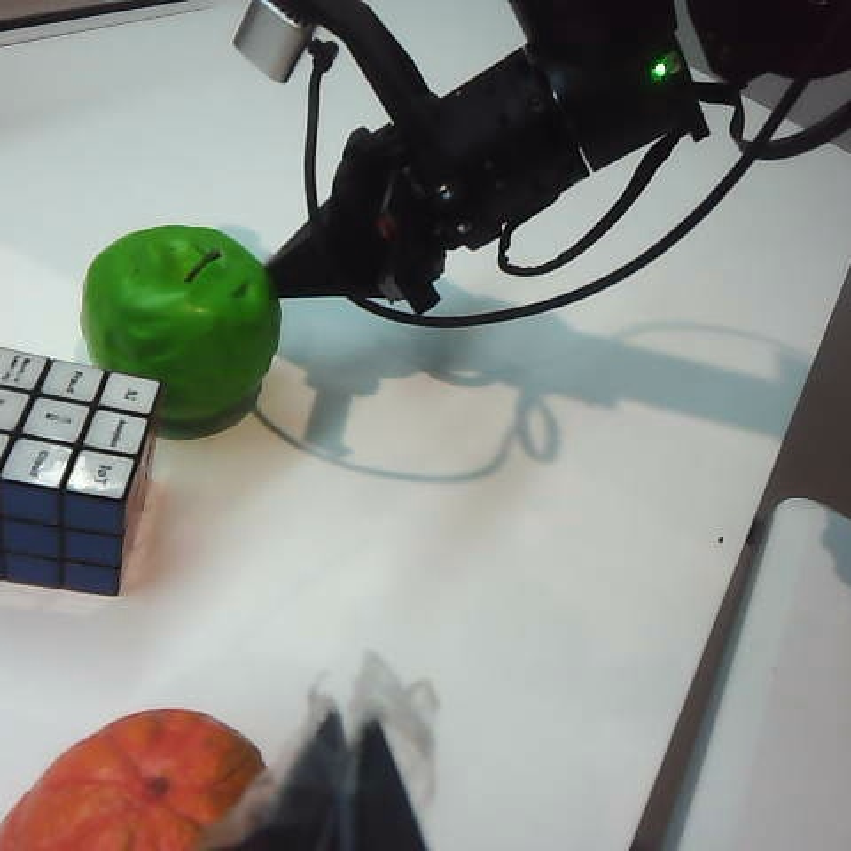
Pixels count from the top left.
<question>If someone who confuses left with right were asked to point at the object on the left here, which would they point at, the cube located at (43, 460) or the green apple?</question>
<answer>the green apple</answer>
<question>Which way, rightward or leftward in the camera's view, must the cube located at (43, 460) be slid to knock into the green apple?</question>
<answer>rightward</answer>
